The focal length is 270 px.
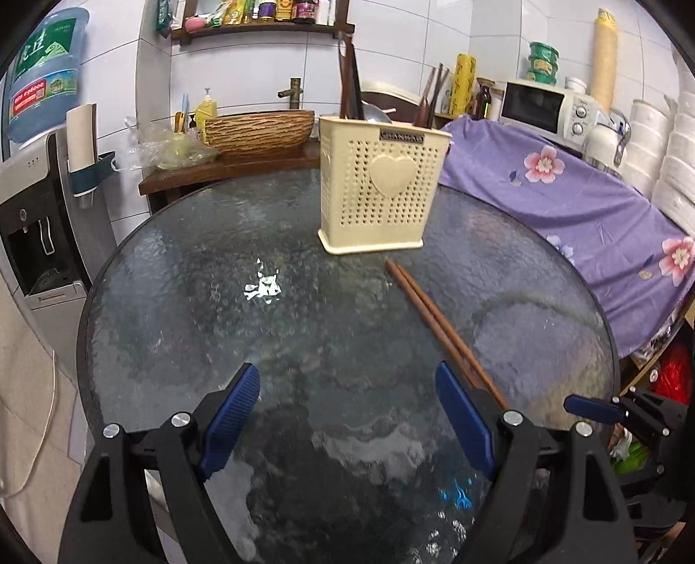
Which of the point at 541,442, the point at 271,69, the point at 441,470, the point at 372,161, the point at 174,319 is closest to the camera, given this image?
the point at 541,442

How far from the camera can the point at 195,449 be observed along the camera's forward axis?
60 millimetres

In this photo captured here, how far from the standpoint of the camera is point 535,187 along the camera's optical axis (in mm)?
729

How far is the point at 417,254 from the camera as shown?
34.7 cm

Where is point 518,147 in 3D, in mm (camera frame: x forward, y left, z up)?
(809, -660, 527)

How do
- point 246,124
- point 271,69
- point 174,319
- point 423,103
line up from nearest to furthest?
point 174,319 < point 423,103 < point 246,124 < point 271,69

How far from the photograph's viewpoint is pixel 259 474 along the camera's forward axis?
0.127m

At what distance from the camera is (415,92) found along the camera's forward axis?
1139 millimetres

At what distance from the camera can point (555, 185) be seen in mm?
667

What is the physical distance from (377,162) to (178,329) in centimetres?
25.6

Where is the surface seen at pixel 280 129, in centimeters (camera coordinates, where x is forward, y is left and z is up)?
(71.2, 20.2, 46.2)

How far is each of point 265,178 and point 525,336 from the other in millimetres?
590

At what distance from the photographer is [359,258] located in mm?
326

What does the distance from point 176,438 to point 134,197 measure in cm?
94.0

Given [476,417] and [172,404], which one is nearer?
[476,417]

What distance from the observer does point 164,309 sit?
22.8 cm

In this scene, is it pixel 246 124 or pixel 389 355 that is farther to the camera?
pixel 246 124

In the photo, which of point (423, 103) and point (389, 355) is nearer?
point (389, 355)

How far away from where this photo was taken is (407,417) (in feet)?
0.553

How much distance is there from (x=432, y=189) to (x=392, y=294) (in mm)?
143

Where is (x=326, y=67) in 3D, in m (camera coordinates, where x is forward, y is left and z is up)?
(0.945, 0.097, 0.972)

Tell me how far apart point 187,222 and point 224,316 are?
0.249 m

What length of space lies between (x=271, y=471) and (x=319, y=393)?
6.6cm
